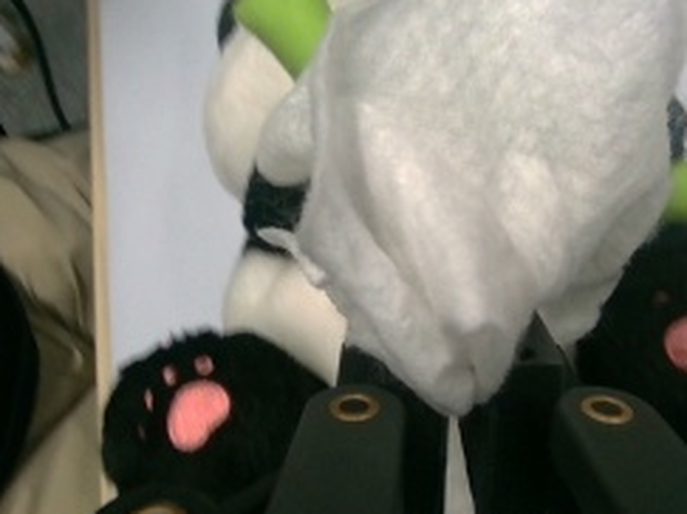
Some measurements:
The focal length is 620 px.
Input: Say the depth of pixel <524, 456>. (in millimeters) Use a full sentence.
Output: From where the picture was taken, pixel <524, 456> is about 77 mm away.
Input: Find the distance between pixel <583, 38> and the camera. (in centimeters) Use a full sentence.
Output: Pixel <583, 38> lies at roughly 7.5 cm from the camera.
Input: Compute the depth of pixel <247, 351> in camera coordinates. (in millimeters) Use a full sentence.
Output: The distance between the lens and pixel <247, 351> is 118 mm.
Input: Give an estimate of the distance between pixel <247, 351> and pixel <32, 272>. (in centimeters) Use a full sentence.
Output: A string stretched from pixel <247, 351> to pixel <32, 272> would measure 31.7 cm.
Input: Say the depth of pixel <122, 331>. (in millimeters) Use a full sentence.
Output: The camera is separated from pixel <122, 331> by 258 mm.
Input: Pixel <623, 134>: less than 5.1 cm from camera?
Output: No
